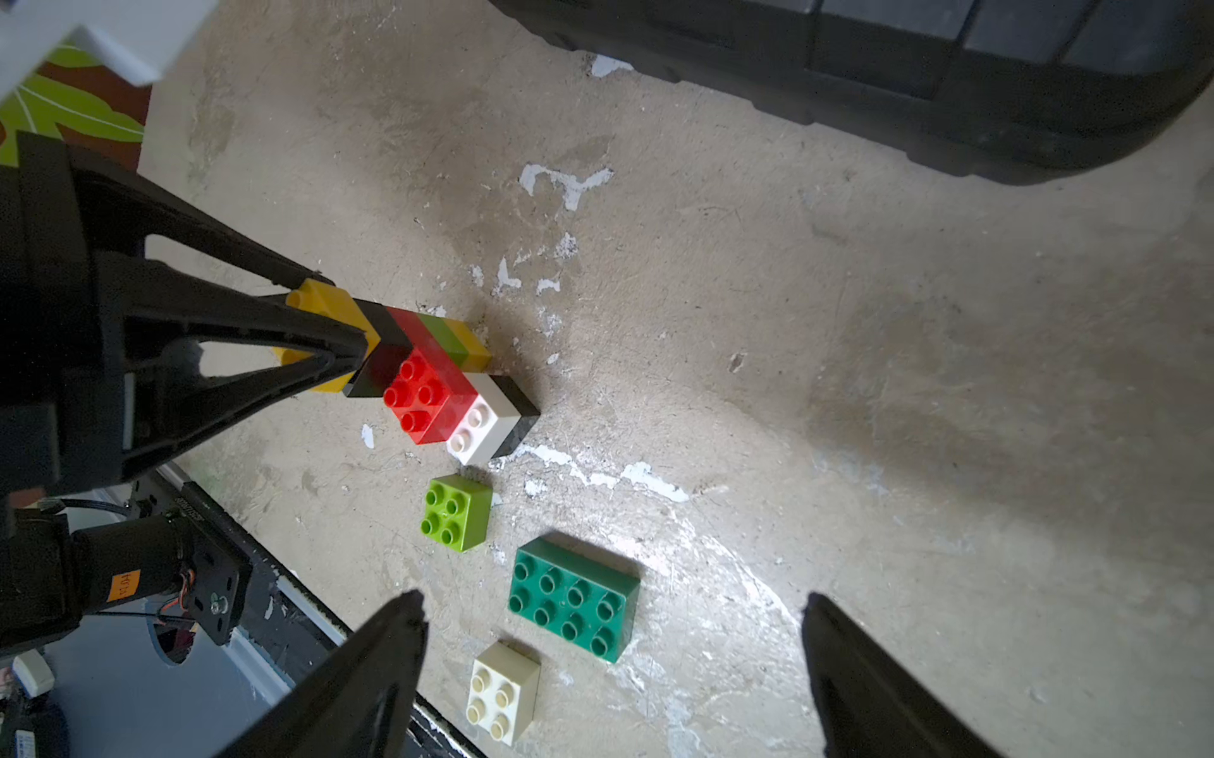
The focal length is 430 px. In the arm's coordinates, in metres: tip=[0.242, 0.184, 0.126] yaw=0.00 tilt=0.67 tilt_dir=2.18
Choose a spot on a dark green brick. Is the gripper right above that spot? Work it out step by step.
Dark green brick: at (571, 595)
Where the gripper would land: (710, 510)
Error right in the image ≈ -0.063 m
Error up in the image ≈ -0.041 m
Image right, in the arm's axes = (cos(yaw), sin(yaw)) = (cos(0.00), sin(0.00)) = (1.000, 0.000)
Image up, in the arm's axes = (-sin(yaw), cos(yaw)) = (0.000, 1.000)
Move = error right × image right + error up × image up = -0.063 × (1.000, 0.000) + (-0.041) × (0.000, 1.000) = (-0.063, -0.041) m
New position = tip + move = (0.242, 0.184) + (-0.063, -0.041) = (0.179, 0.143) m
Distance to move = √((-0.063)² + (-0.041)²) = 0.075 m
Lined up (within 0.02 m)? 0.075 ≥ 0.02, so no
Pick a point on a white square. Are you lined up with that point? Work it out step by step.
White square: at (503, 685)
Where the gripper would land: (710, 510)
Error right in the image ≈ -0.106 m
Error up in the image ≈ -0.093 m
Image right, in the arm's axes = (cos(yaw), sin(yaw)) = (cos(0.00), sin(0.00)) = (1.000, 0.000)
Image up, in the arm's axes = (-sin(yaw), cos(yaw)) = (0.000, 1.000)
Move = error right × image right + error up × image up = -0.106 × (1.000, 0.000) + (-0.093) × (0.000, 1.000) = (-0.106, -0.093) m
New position = tip + move = (0.242, 0.184) + (-0.106, -0.093) = (0.136, 0.091) m
Distance to move = √((-0.106)² + (-0.093)²) = 0.141 m
Lined up (within 0.02 m)? 0.141 ≥ 0.02, so no
